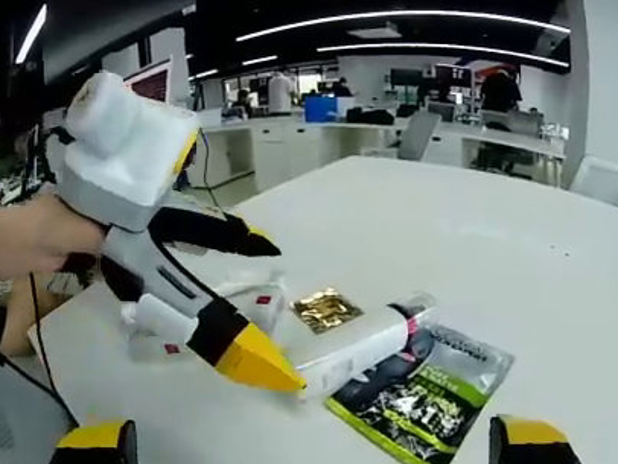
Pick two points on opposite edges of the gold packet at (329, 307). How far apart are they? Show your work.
True span ~ 6.0 cm
Opposite edges: (302, 320), (347, 300)
Apparent span = sqrt((347 - 302)**2 + (320 - 300)**2) = 49 px
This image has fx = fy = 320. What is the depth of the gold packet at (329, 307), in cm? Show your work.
Distance from the camera = focal length * true span / apparent span = 320 * 6.0 / 49 = 39.2 cm
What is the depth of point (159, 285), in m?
0.15
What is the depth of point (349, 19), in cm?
396.1
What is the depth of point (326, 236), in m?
0.55
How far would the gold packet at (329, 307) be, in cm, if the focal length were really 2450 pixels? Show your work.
Distance from the camera = focal length * true span / apparent span = 2450 * 6.0 / 49 = 300.0 cm
